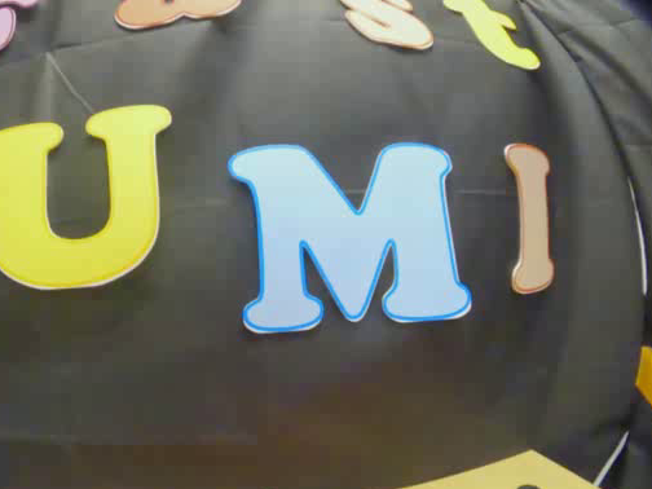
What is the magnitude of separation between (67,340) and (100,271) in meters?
0.15

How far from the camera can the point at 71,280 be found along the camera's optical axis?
58.1cm

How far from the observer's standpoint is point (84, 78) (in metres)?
0.69

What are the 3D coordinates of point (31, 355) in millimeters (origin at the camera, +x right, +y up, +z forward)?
(-473, -199, 524)

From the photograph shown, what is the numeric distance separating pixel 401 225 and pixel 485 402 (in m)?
0.45

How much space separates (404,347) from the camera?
75.2 centimetres

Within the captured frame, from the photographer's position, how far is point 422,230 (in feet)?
2.54

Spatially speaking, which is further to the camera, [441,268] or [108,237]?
[441,268]

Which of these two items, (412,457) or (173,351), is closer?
(173,351)

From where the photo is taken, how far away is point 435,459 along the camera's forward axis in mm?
741

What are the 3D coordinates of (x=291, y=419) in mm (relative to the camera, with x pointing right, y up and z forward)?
(-41, -330, 643)

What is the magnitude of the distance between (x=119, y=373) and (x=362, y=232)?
49.8cm

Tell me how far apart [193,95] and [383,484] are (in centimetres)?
92.8

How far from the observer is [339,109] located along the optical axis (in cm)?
80.6

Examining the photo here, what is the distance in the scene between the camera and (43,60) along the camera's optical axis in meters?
0.68

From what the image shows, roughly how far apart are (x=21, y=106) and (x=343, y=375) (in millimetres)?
879

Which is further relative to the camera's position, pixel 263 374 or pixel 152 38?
pixel 152 38

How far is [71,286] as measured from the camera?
578 millimetres

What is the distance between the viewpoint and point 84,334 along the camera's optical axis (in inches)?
22.16

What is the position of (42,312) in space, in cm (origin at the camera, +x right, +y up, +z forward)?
(-46.0, -11.7, 55.1)

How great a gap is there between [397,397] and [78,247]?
2.145ft
